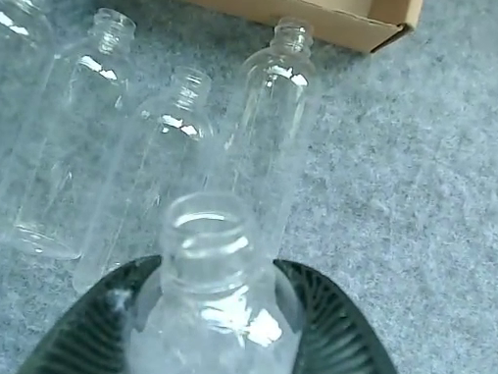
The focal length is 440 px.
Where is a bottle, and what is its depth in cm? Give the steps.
Location: (55, 175)
Edge pixels: (27, 252), (115, 10)
Size in pixels = sqrt((115 - 27)^2 + (252 - 10)^2) = 258 px
Real size ≈ 12.8 cm
Depth = focal length * real size / size in pixels = 440 * 12.8 / 258 = 21.8 cm
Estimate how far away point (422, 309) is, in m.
0.242
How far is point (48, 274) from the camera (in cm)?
21.9
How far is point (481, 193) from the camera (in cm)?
24.5
